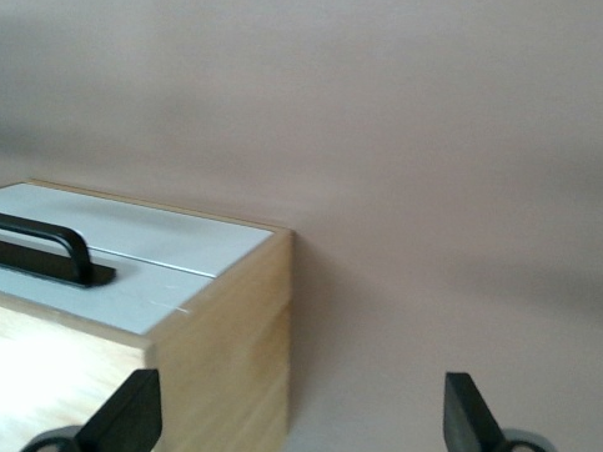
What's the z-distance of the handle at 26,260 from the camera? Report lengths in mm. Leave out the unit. 356
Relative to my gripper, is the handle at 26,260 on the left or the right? left
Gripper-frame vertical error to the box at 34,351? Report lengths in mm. down by 48
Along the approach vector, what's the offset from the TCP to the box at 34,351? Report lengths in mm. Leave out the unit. 137
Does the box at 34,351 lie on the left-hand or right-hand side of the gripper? left
